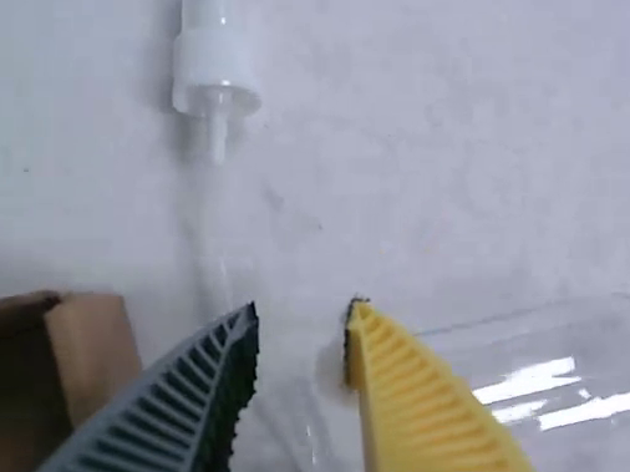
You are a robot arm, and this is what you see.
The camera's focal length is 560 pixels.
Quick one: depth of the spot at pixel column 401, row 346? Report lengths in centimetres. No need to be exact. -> That's 11 centimetres.
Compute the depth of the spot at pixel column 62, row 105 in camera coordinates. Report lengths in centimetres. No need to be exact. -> It's about 16 centimetres away.
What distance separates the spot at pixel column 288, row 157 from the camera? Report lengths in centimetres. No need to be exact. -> Looks like 16 centimetres.
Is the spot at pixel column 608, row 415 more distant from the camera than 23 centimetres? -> No
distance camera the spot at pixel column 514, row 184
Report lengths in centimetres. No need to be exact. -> It's 17 centimetres away.
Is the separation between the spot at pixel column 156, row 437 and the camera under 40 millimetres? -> No
